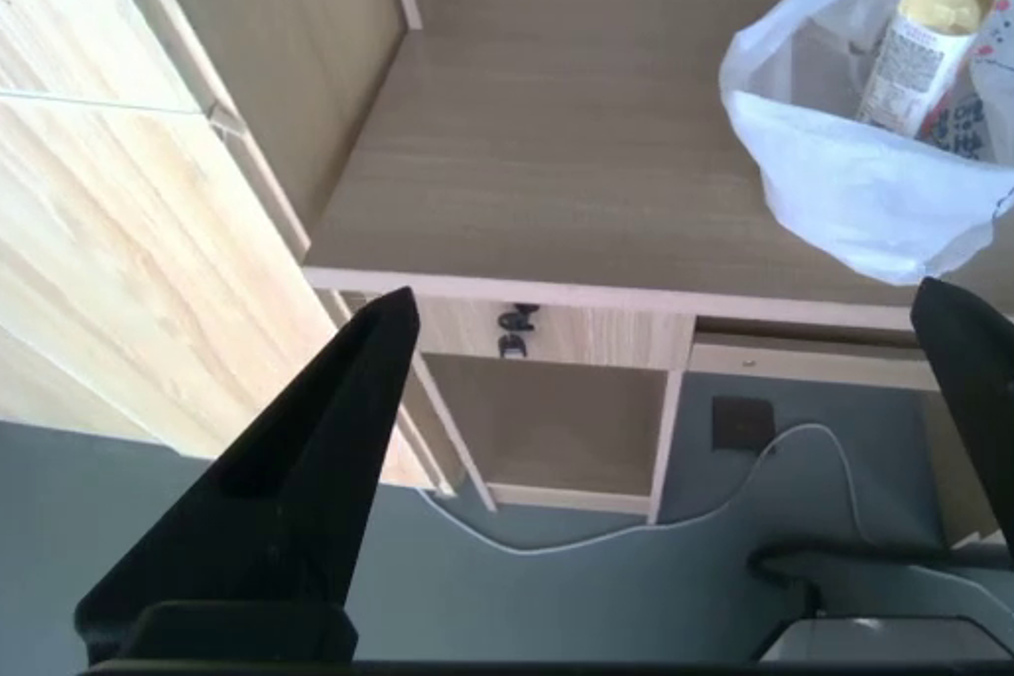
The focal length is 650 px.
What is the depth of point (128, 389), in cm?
89.3
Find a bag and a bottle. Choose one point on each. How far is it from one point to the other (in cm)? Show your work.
Bag: pixel (888, 200), depth ≈ 46.1 cm
Bottle: pixel (946, 2), depth ≈ 47.4 cm
Offset in the image plane ≈ 15.7 cm
Depth offset = 47.4 − 46.1 = 1.3 cm
Straight-line distance = √(offset in the image plane² + depth offset²) = √(15.7² + 1.3²) = 15.8 cm
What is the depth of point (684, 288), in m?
0.503
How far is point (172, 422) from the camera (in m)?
0.982
